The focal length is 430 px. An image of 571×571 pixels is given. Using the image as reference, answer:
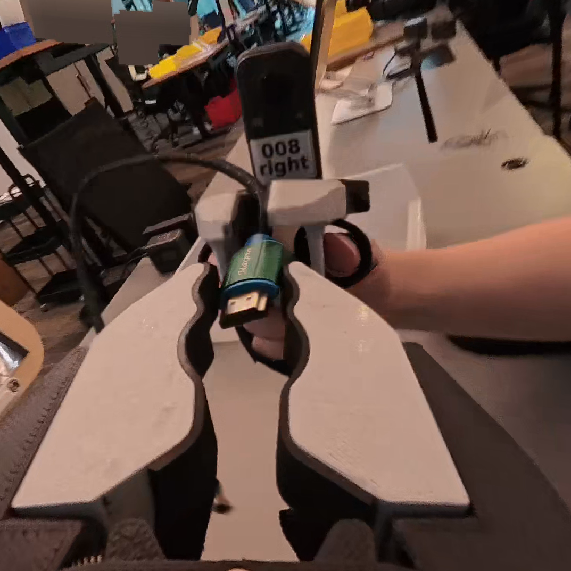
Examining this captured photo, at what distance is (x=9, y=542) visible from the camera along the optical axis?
0.055 m

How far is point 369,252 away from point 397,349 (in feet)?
0.400

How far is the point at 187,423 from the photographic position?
7.4 centimetres

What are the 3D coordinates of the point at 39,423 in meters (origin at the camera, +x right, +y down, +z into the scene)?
(-0.044, 0.025, 0.072)

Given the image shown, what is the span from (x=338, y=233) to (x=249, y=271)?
3.55 inches

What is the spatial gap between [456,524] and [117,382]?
6.2 cm

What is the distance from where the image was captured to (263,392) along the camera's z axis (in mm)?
475

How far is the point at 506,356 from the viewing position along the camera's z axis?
41.4 cm

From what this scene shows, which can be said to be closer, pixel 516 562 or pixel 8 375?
pixel 516 562

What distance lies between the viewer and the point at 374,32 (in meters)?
1.976

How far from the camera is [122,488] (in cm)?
6.3

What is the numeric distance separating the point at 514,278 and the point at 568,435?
0.425 feet

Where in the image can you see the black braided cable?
(79, 233)

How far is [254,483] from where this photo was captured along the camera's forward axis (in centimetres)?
38.8

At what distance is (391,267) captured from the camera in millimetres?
302

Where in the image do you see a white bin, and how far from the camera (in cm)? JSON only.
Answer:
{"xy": [397, 207], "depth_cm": 60.9}

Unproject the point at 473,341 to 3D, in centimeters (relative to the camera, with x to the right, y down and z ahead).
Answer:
(17.7, 5.5, 42.3)

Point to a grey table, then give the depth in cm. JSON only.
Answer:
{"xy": [569, 452], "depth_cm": 33.1}

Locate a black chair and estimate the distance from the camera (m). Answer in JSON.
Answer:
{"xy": [117, 184], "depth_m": 1.108}
